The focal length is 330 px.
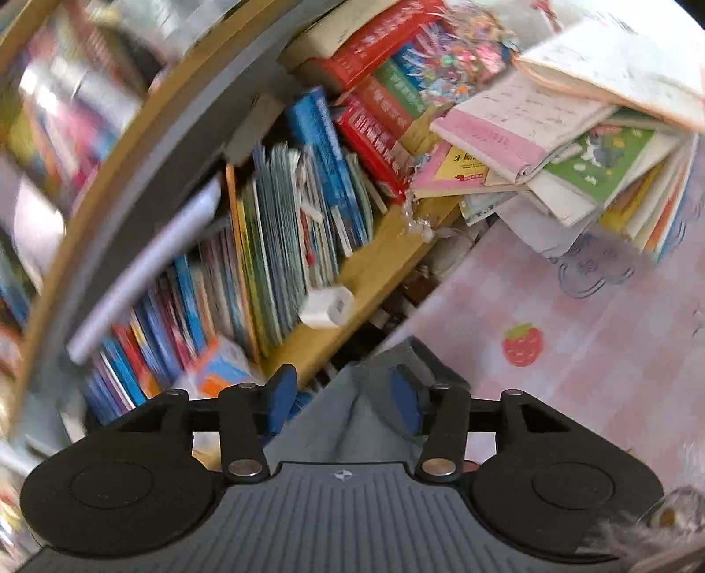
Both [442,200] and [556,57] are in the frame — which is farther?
[442,200]

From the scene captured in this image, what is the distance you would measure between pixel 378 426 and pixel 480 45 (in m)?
0.412

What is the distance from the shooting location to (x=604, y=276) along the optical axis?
0.201 meters

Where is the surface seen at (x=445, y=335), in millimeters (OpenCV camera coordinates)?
(93, 38, 286)

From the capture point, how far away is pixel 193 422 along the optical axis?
80 millimetres

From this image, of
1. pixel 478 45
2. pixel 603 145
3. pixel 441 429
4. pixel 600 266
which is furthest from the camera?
pixel 478 45

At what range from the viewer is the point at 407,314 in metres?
0.333

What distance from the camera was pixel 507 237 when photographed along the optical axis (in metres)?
0.290

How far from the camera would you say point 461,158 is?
0.266 meters

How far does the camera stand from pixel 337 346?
329mm

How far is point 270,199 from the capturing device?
13.01 inches

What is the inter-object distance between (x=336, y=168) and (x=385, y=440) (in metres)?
0.274

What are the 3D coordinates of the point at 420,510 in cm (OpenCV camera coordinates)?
(1.3, 3.6, 4.5)

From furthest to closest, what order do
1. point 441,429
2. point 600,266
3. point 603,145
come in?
point 600,266 > point 603,145 > point 441,429

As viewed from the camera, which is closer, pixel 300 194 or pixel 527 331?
pixel 527 331

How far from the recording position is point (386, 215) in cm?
37.6

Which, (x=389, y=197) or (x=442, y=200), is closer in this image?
(x=442, y=200)

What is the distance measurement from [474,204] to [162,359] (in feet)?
1.287

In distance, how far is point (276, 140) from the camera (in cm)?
32.3

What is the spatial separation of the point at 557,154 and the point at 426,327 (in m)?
0.194

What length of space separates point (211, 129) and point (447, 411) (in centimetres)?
36.9

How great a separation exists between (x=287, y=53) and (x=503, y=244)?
311 mm

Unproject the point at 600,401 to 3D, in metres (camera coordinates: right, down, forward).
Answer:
(0.175, 0.073, 0.163)
